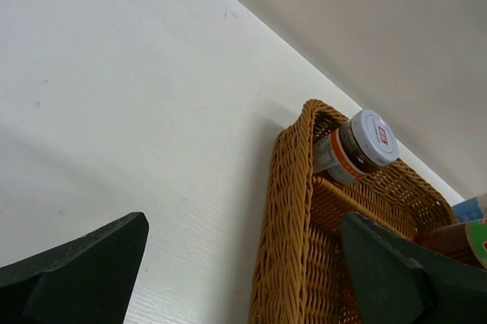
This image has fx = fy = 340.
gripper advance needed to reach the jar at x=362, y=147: 151 mm
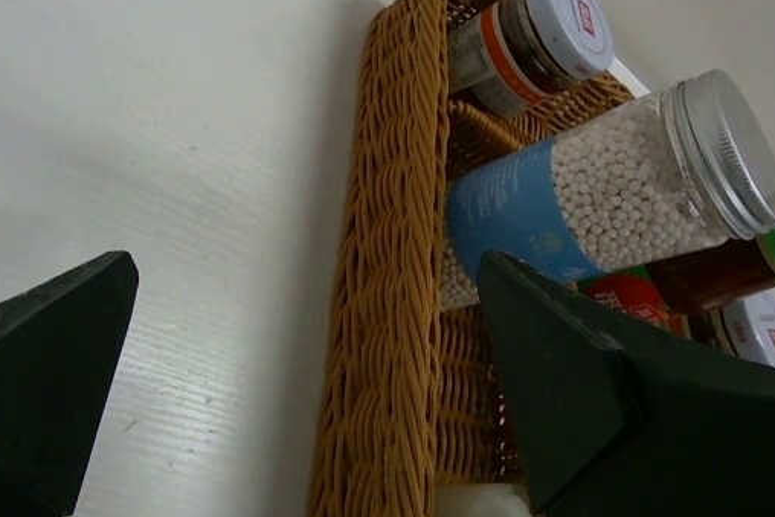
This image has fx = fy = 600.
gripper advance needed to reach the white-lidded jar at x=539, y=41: 159 mm
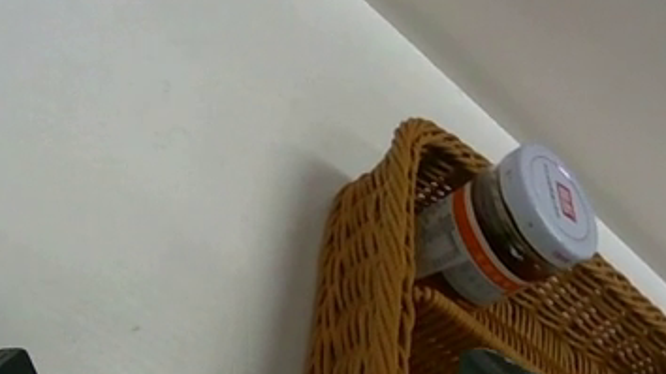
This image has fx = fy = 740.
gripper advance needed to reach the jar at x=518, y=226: 146 mm
